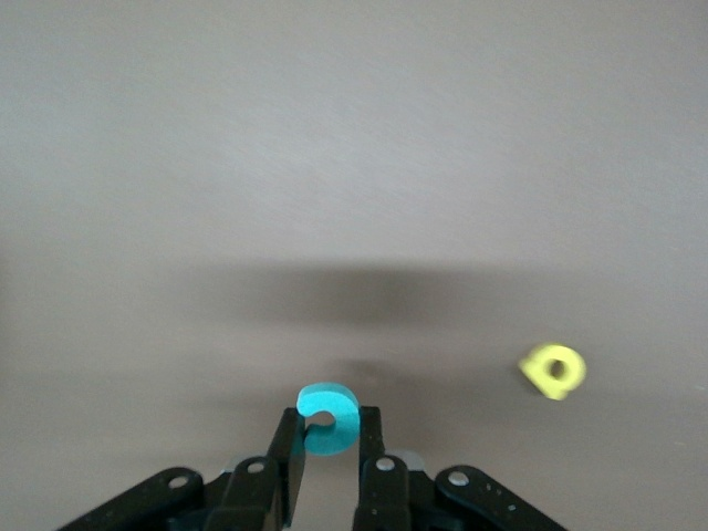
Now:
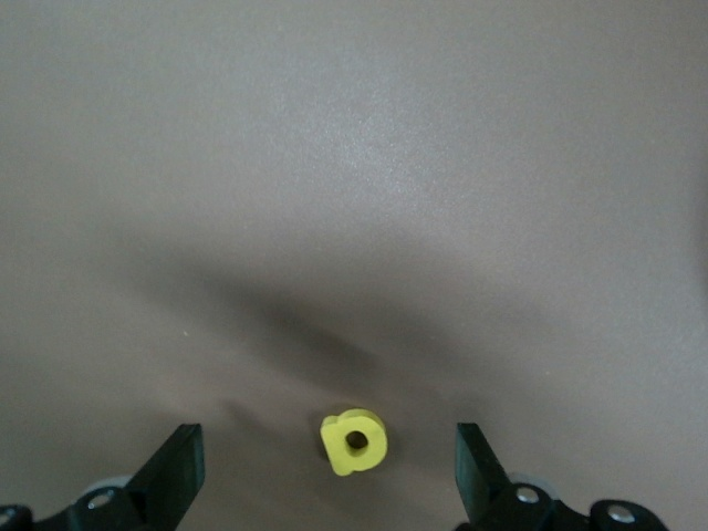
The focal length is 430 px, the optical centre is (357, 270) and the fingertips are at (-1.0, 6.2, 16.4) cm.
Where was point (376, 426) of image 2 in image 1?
[570, 352]
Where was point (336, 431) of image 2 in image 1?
[537, 363]
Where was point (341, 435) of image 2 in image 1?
[541, 365]
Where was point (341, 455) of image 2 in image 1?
[547, 381]
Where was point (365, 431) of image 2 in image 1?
[562, 358]
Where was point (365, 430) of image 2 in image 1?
[561, 358]
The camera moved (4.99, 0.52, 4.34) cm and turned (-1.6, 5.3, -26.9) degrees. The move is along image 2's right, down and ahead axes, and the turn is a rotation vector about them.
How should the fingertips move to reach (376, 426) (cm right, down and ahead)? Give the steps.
Match in image 1: (570, 352)
Lens distortion: small
Corrected for the turn = (570, 352) rotated by (1.6, -5.3, 26.9) degrees = (469, 412)
Disparity in x = 469 − 376 = 93 px
Pixels from centre = 469 − 357 = 112 px
Depth = (focal length × move right − pixels from centre × move ahead) / disparity = (430 × 4.99 − 112 × 4.34) / 93 = (2145.7 − 486.08) / 93 = 1659.62 / 93 = 17.8 cm
Right of the camera = (x − centre x) × depth / focal length = (376 − 357) × 17.8 / 430 = 0.8 cm
Down from the camera = (y − centre y) × depth / focal length = (426 − 270) × 17.8 / 430 = 6.5 cm
Offset = (right, down, depth) − fingertips = (0.8, 6.5, 17.8) − (-1.0, 6.2, 16.4) = (1.8, 0.3, 1.4) cm
If I closed now, would that point be between the fingertips? maybe
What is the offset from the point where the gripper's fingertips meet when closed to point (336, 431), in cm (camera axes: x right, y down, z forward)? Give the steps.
Match in image 1: (537, 363)
Lens distortion: small
Corrected for the turn = (537, 363) rotated by (1.6, -5.3, 26.9) degrees = (436, 408)
Disparity in x = 436 − 336 = 100 px
Pixels from centre = 436 − 357 = 79 px
Depth = (focal length × move right − pixels from centre × move ahead) / disparity = (430 × 4.99 − 79 × 4.34) / 100 = (2145.7 − 342.86) / 100 = 1802.84 / 100 = 18.0 cm
Right of the camera = (x − centre x) × depth / focal length = (336 − 357) × 18.0 / 430 = -0.9 cm
Down from the camera = (y − centre y) × depth / focal length = (431 − 270) × 18.0 / 430 = 6.7 cm
Offset = (right, down, depth) − fingertips = (-0.9, 6.7, 18.0) − (-1.0, 6.2, 16.4) = (0.1, 0.5, 1.6) cm
If I closed now, would that point be between the fingertips? no
